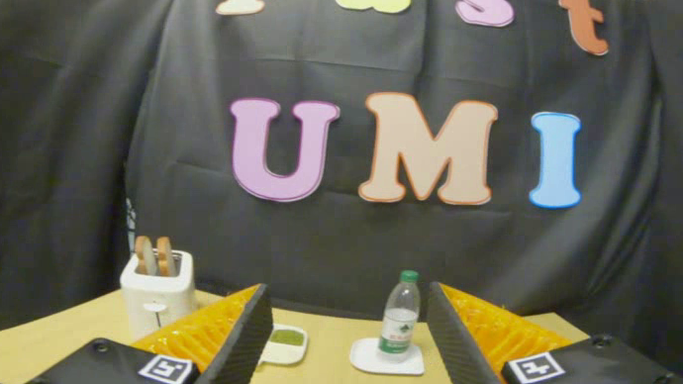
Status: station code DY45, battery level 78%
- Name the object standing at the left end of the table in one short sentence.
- It is a white toaster with two slices sticking out.
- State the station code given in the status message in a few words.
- Station code DY45
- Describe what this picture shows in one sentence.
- Two orange gripper fingers face a light wooden table holding a white toaster, a green-capped bottle and small white dishes, with colourful letters on a black cloth behind.
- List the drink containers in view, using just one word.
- Bottle
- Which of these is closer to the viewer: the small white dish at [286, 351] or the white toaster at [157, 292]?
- The white toaster
